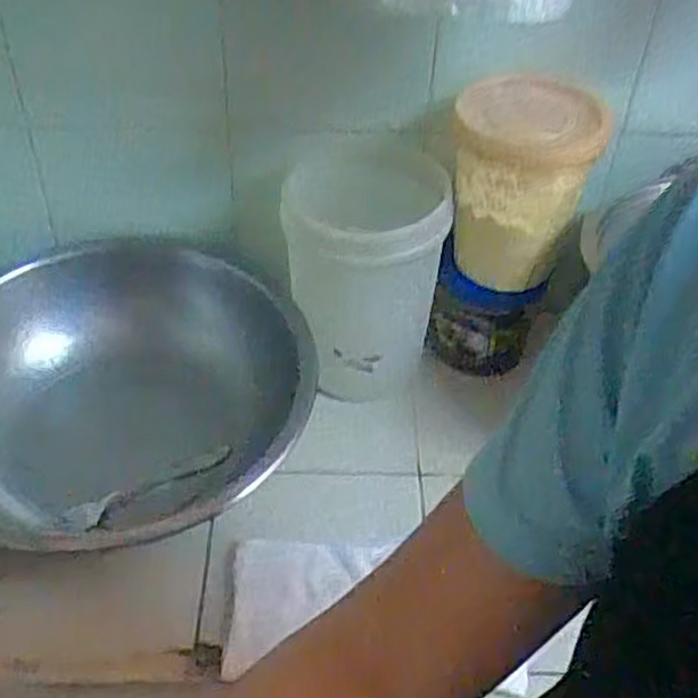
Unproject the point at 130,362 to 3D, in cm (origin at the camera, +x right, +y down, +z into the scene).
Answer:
(-24.0, 1.5, 89.6)

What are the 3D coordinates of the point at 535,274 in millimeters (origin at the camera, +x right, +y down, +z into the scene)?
(188, -75, 828)

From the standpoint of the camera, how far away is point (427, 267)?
0.788 meters

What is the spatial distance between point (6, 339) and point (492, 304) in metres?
0.505

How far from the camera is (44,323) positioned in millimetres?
860

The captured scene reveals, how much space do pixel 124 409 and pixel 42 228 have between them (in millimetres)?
237

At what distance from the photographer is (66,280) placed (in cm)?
87.3

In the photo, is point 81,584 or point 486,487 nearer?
point 486,487

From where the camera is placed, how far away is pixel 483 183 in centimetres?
73.0

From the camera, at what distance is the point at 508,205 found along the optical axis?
0.734 meters

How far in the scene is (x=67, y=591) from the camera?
70.6cm

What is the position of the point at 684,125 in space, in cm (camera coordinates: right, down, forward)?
(32.6, -21.7, 80.1)

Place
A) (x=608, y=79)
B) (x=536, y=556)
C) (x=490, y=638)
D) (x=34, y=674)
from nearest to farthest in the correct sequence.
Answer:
1. (x=536, y=556)
2. (x=490, y=638)
3. (x=34, y=674)
4. (x=608, y=79)

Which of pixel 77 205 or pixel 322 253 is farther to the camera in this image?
pixel 77 205

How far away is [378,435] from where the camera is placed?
2.951 feet

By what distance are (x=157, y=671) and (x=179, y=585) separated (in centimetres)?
7.1

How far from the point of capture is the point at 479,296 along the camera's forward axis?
837 millimetres

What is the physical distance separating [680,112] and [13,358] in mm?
715

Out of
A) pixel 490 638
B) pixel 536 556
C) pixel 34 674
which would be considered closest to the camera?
pixel 536 556

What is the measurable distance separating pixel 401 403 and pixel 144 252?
32.7 centimetres

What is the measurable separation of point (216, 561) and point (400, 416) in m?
0.269

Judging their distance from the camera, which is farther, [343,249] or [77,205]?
[77,205]

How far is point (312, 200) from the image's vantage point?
0.881 m
